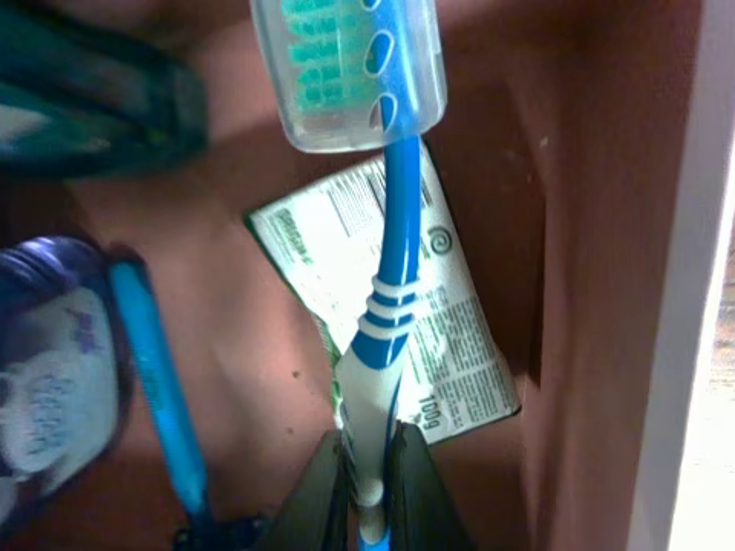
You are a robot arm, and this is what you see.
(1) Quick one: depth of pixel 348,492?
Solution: 9.0 cm
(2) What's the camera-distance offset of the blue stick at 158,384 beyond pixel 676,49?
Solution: 8.4 cm
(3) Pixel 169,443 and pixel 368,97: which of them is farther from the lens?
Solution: pixel 169,443
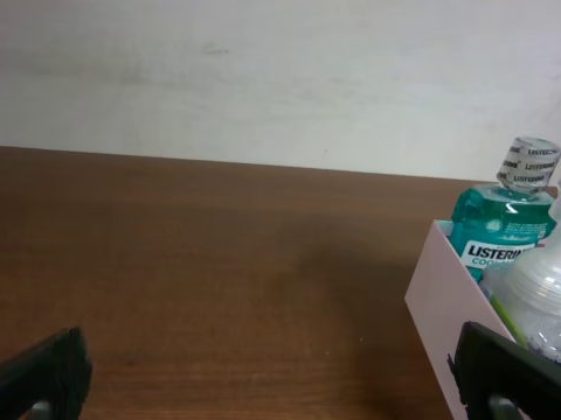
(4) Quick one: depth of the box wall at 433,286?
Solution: 32.2 cm
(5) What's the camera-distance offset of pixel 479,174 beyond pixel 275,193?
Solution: 12.0 cm
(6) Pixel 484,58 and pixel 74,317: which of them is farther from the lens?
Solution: pixel 484,58
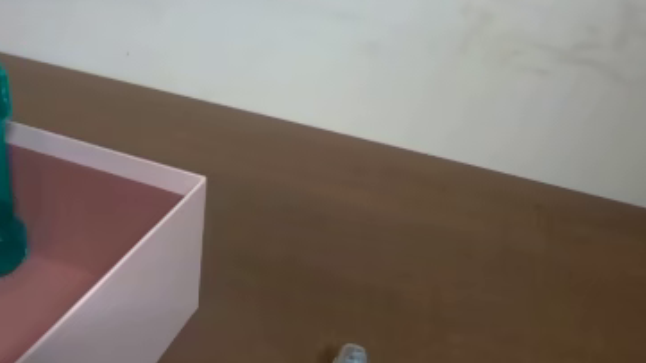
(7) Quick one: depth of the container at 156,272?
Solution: 28.2 cm
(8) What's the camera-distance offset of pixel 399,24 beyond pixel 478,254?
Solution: 10.4 cm
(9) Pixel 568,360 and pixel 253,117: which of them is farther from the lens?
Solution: pixel 253,117
